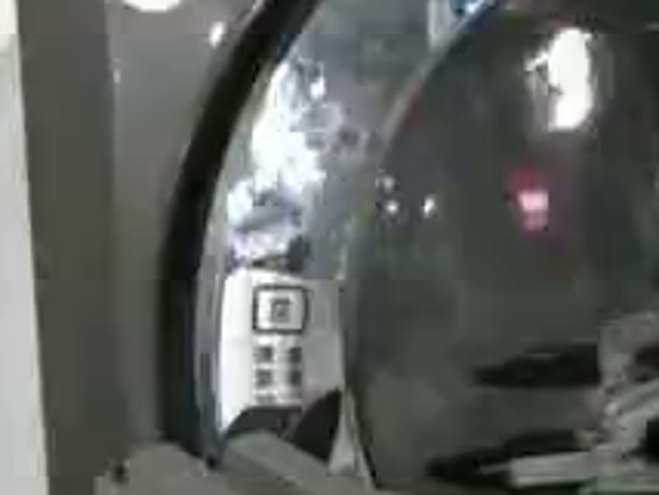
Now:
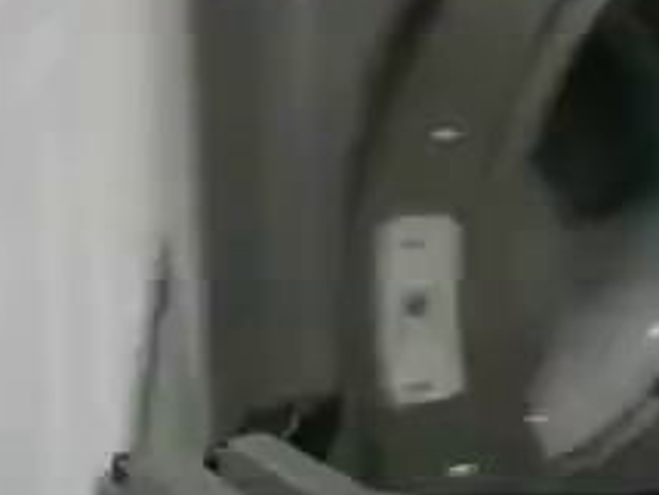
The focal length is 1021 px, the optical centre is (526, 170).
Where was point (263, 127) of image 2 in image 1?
[87, 207]
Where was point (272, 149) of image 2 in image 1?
[95, 226]
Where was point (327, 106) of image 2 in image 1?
[142, 185]
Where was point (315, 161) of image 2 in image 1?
[133, 235]
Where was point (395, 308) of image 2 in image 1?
[219, 365]
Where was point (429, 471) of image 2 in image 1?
out of view
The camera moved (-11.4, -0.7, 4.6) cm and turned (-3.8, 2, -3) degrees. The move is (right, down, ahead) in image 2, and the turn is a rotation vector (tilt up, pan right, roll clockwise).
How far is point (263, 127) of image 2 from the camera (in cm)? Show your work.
In image 1: (87, 207)
Lens distortion: small
Corrected for the turn = (87, 207) rotated by (3.8, -2, 3) degrees = (44, 115)
Parallax in x = 44 - 263 = -219 px
Pixels from centre = 44 - 526 = -482 px
Depth = (focal length * move right - pixels from centre * move ahead) / parallax = (1021 * (-11.4) - (-482) * 4.6) / (-219) = (-11639.4 - (-2217.2)) / (-219) = -9422.2 / (-219) = 43.0 cm
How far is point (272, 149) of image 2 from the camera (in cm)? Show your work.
In image 1: (95, 226)
Lens distortion: small
Corrected for the turn = (95, 226) rotated by (3.8, -2, 3) degrees = (52, 135)
Parallax in x = 52 - 272 = -220 px
Pixels from centre = 52 - 526 = -474 px
Depth = (focal length * move right - pixels from centre * move ahead) / parallax = (1021 * (-11.4) - (-474) * 4.6) / (-220) = (-11639.4 - (-2180.4)) / (-220) = -9459 / (-220) = 43.0 cm
